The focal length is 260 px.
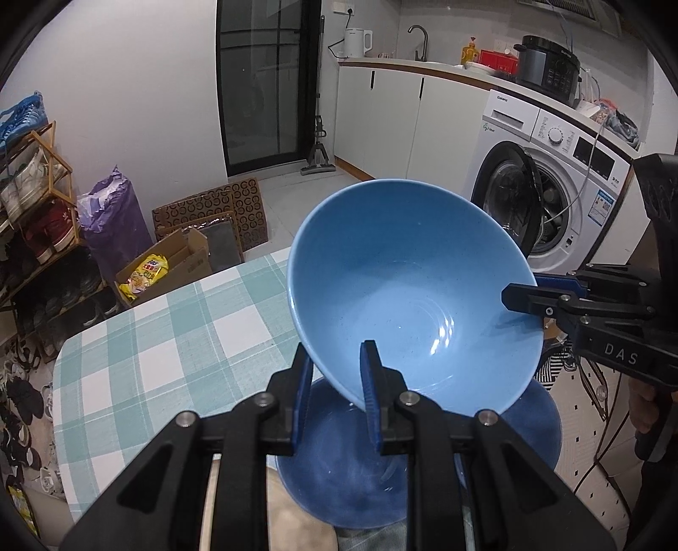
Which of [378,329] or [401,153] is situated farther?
[401,153]

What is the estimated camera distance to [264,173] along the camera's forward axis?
1.735m

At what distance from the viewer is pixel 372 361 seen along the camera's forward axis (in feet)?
0.336

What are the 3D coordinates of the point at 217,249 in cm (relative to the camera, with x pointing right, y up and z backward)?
(-50.6, 13.8, -102.1)

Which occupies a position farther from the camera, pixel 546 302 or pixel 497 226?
pixel 497 226

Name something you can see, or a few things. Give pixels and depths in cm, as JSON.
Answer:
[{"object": "green checked cloth", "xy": [169, 339], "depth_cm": 35.7}, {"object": "washing machine", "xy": [551, 203], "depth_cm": 93.1}, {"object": "dark blue bowl", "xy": [351, 466], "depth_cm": 24.1}, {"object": "large light blue bowl", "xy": [406, 296], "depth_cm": 21.8}]

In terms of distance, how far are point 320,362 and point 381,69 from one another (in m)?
1.663

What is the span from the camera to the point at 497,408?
10.8 cm

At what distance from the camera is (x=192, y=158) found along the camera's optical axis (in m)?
0.850

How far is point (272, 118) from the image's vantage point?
1.501m

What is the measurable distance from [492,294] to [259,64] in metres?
1.810

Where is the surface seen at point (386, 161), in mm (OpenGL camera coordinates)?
(310, 741, -1472)

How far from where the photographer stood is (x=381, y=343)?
0.201m

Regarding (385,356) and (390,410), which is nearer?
(390,410)

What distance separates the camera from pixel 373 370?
9.7 cm

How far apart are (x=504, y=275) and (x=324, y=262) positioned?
13.9 centimetres

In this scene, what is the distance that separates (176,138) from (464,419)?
3.690 ft

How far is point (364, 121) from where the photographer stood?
4.830 feet
